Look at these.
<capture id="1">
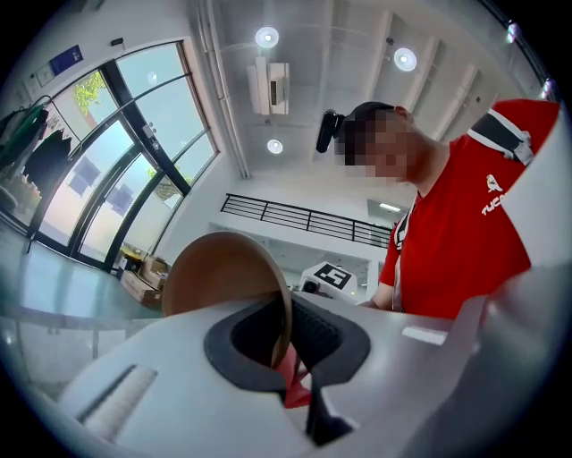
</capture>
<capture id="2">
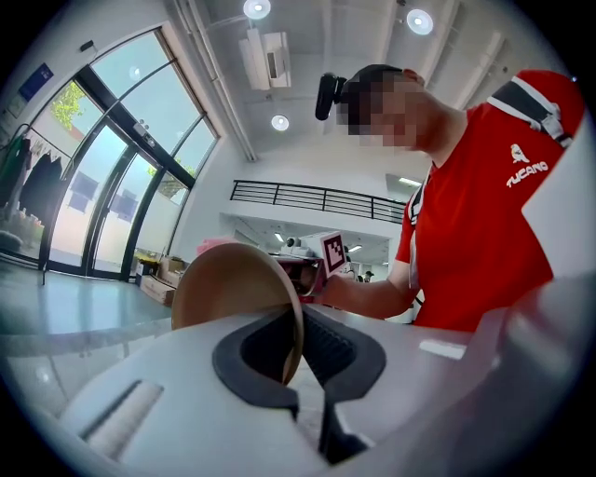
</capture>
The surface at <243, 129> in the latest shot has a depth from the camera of 3.45 metres.
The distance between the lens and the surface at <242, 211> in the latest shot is 3.99 metres.
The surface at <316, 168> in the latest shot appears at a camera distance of 4.29 metres.
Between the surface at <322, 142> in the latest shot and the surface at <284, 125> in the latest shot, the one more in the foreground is the surface at <284, 125> in the latest shot.
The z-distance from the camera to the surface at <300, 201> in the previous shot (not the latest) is 4.44 metres.
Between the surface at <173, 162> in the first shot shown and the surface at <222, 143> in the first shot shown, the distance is 1.69 metres.
